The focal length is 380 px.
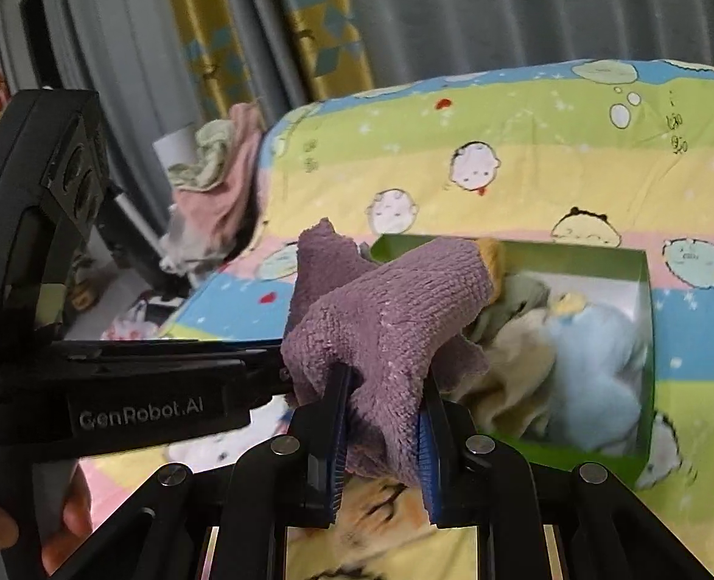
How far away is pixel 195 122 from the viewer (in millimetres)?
1135

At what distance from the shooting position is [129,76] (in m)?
1.097

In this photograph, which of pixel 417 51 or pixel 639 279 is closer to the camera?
pixel 639 279

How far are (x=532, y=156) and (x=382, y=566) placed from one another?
486 millimetres

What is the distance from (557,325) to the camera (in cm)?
20.7

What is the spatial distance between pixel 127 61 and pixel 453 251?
1572 millimetres

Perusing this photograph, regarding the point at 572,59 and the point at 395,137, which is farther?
the point at 572,59

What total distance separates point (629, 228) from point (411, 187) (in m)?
0.316

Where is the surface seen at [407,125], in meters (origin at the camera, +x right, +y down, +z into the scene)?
(0.073, -0.245, 0.519)

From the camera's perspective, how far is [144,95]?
1.121 meters

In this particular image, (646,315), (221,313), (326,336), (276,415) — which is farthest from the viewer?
(221,313)

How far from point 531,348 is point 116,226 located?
1.406 m

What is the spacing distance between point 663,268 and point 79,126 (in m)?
0.471

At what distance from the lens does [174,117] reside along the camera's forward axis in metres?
1.147

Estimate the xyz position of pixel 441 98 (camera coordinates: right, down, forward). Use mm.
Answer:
(123, -285, 499)

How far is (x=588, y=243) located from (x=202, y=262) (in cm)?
65.1

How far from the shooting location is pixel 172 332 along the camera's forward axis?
0.507m

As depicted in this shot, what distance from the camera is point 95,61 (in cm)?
113.0

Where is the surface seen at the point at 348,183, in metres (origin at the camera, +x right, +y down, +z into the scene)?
(-0.015, -0.169, 0.583)

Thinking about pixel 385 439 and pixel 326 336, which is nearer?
pixel 385 439

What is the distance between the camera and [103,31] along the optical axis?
1011mm

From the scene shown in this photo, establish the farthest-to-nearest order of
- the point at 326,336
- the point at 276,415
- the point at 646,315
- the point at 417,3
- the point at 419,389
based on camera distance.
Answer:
the point at 417,3 → the point at 276,415 → the point at 646,315 → the point at 326,336 → the point at 419,389

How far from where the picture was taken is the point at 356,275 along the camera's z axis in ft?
0.516
